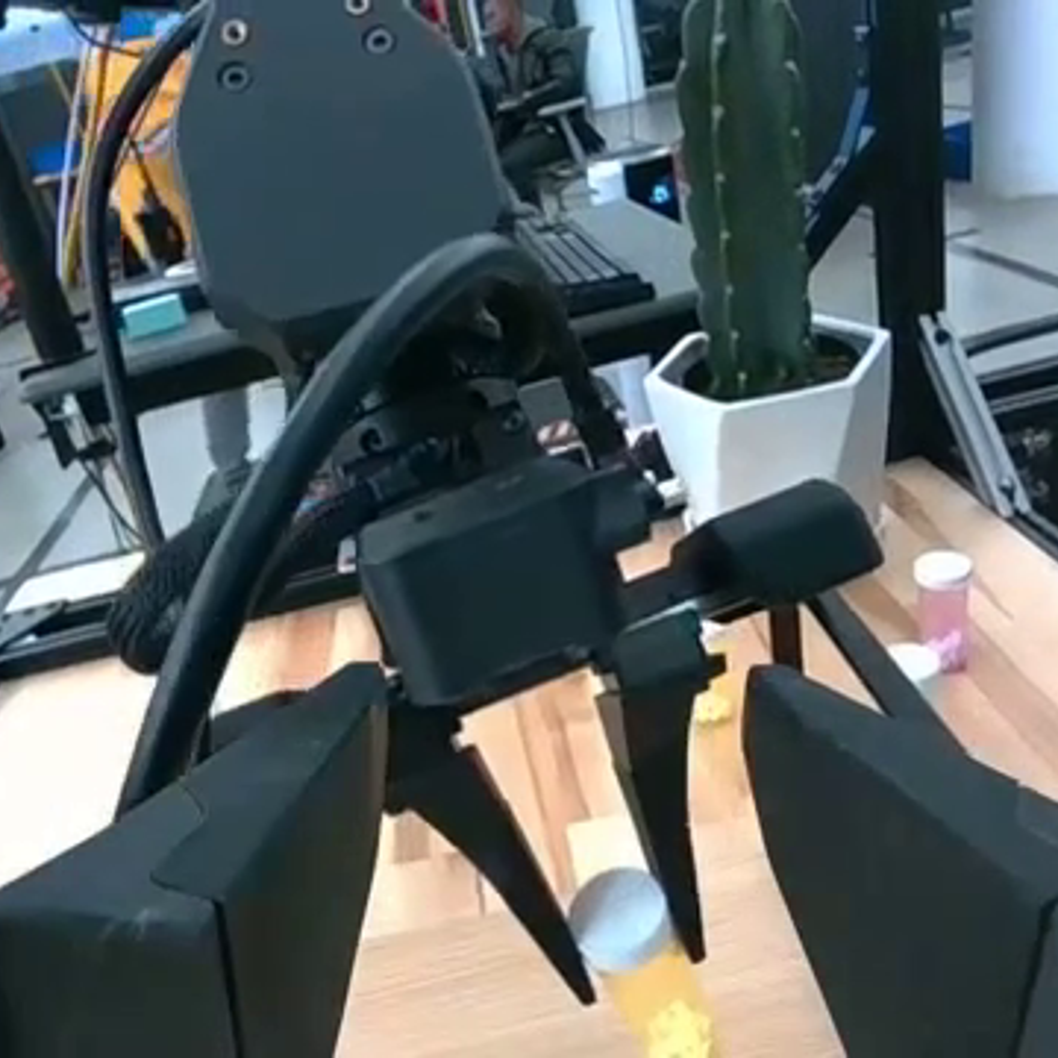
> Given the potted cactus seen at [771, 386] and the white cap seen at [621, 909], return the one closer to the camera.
the white cap
